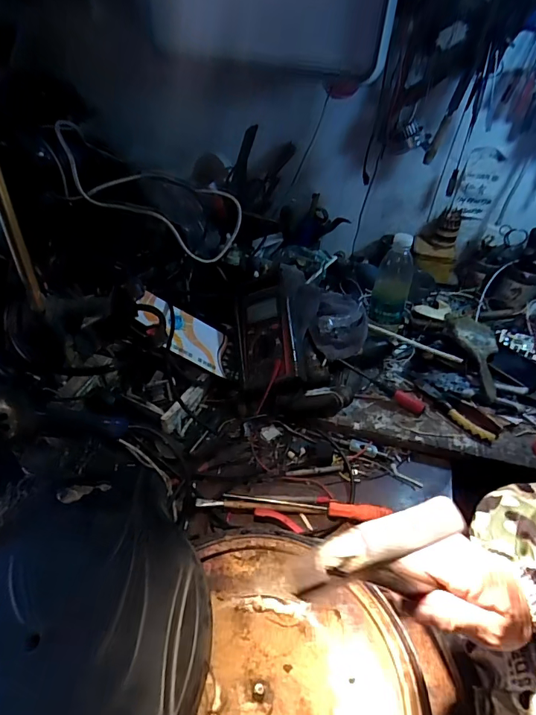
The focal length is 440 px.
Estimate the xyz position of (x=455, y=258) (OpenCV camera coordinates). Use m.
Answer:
(0.429, -0.228, 1.004)

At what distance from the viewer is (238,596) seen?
0.453 metres

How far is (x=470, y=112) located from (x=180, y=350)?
703 mm

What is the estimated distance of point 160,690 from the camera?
362 mm

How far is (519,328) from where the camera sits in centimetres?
91.3

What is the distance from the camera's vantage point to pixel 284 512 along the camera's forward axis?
0.609m

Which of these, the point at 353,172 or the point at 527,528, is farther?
the point at 353,172

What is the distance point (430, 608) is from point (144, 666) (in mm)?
248

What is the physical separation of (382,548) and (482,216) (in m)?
0.978

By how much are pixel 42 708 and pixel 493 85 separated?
3.577 feet

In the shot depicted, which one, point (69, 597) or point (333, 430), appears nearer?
point (69, 597)

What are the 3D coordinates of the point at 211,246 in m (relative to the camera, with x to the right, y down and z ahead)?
(-0.120, -0.232, 0.920)

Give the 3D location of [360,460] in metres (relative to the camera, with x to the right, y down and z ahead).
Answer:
(0.146, 0.163, 0.692)

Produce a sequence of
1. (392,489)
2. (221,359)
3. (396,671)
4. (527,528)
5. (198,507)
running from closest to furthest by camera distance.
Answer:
(527,528), (396,671), (198,507), (392,489), (221,359)

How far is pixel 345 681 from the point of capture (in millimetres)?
408

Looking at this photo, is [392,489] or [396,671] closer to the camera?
[396,671]

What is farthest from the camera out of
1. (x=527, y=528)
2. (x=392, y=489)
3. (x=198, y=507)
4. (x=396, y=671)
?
(x=392, y=489)

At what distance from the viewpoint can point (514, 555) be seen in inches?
13.56

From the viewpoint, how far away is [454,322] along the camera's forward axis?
2.719 ft

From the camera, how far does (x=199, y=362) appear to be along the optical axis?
0.731 m

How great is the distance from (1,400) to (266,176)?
817mm

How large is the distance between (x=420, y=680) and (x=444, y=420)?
407 mm

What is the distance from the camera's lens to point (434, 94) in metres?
0.870
